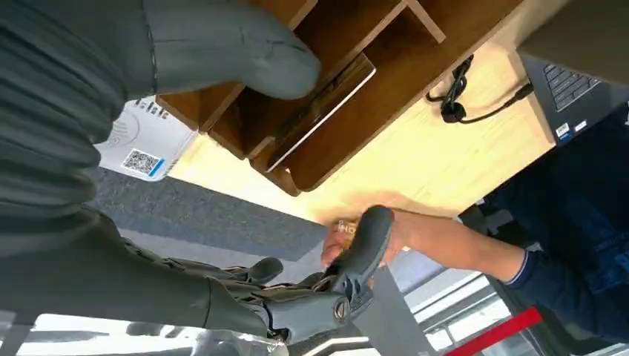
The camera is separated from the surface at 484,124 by 404 mm.
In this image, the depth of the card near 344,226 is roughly 455 mm.
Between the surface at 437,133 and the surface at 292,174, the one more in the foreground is the surface at 292,174.
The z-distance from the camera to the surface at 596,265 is 561 mm.
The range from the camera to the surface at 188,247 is 1767 mm.
